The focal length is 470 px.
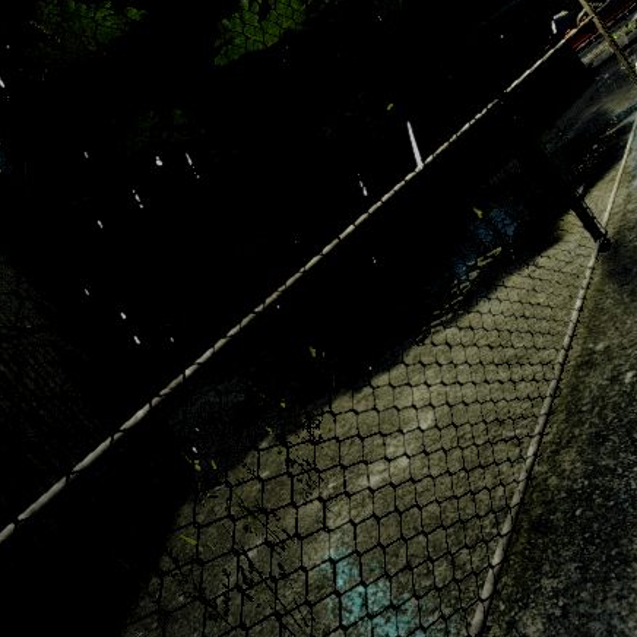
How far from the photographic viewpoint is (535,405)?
2874 millimetres

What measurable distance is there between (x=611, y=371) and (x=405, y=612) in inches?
66.0

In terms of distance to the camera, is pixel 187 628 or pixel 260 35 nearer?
pixel 187 628

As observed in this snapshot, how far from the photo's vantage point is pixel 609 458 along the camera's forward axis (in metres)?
2.19

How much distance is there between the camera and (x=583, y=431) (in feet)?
8.00

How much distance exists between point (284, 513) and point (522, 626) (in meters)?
2.28

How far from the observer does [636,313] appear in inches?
120

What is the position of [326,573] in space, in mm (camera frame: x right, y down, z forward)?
(35, 1515, 2725)

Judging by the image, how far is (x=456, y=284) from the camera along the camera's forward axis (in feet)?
20.0

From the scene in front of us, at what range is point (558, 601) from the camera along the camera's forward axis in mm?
1759

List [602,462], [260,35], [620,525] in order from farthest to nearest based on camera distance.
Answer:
[260,35] → [602,462] → [620,525]

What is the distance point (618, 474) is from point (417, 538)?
3.24ft

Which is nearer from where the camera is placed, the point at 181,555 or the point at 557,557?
the point at 557,557

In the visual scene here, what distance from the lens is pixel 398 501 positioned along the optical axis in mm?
2898

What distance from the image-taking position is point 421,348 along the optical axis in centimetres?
494

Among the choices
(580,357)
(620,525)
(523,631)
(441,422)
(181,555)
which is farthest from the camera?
(181,555)

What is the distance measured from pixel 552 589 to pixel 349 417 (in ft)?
9.37

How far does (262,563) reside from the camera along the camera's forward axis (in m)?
3.28

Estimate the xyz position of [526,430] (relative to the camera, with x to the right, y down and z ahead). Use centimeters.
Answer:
(114, 63, 272)

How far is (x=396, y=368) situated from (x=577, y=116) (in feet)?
29.6

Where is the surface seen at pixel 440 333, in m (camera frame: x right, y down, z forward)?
(1.21, 0.17, 4.95)

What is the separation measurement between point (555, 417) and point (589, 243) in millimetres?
2397

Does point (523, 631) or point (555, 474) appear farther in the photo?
point (555, 474)
